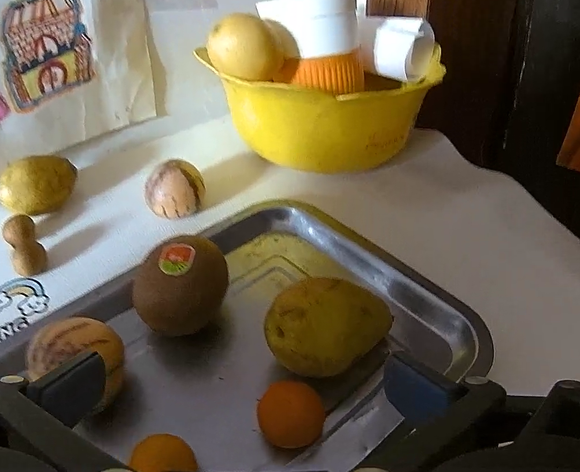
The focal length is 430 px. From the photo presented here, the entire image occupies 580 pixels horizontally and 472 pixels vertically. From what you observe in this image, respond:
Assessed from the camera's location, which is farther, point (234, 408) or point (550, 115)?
point (550, 115)

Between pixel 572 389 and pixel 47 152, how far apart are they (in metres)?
0.42

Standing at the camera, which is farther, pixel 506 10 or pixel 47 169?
pixel 506 10

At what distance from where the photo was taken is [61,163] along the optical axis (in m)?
0.33

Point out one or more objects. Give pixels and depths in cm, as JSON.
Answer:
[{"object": "striped fruit", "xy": [174, 197], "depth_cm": 31.5}, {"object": "yellow-green pear", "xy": [324, 325], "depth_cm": 20.2}, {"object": "yellow fruit", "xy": [37, 183], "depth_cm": 30.9}, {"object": "brown kiwi", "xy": [180, 285], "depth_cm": 22.5}, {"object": "yellow bowl", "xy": [321, 124], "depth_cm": 31.5}, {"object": "metal tray", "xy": [442, 310], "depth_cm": 25.1}]

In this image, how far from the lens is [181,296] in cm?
22.4

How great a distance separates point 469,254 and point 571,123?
1.378 feet

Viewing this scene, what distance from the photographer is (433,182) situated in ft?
1.22

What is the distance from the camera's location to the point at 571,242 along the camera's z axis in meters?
0.32

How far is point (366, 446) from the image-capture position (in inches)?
7.82

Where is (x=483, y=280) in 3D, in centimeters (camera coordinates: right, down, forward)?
(14.0, 3.0, 29.0)

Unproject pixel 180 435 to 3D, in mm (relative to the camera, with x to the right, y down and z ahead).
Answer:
(-55, 104, 203)

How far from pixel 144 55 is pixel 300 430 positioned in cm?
35.4

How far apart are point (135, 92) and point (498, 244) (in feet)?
1.16

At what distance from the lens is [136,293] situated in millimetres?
236

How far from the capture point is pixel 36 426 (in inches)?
2.42

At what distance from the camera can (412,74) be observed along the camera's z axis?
34.6cm

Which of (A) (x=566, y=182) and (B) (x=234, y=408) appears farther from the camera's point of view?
(A) (x=566, y=182)
